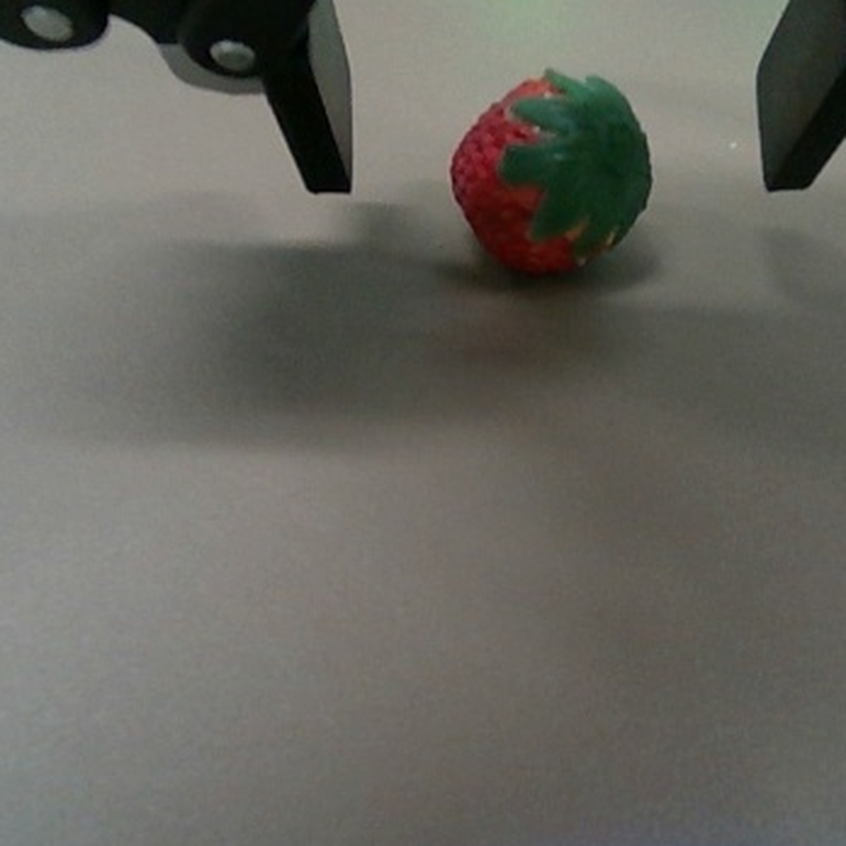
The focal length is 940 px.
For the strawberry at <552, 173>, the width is 3.3 cm.
